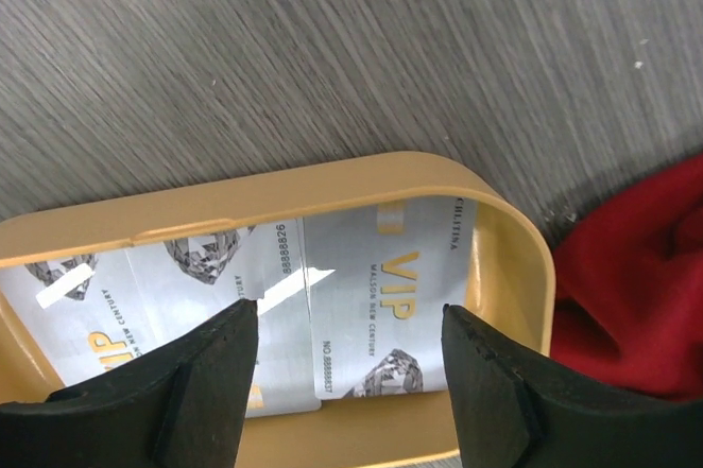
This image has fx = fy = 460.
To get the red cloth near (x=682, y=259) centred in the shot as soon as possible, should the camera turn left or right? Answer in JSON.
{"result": "right"}
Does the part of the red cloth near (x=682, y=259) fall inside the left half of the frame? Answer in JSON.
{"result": "no"}
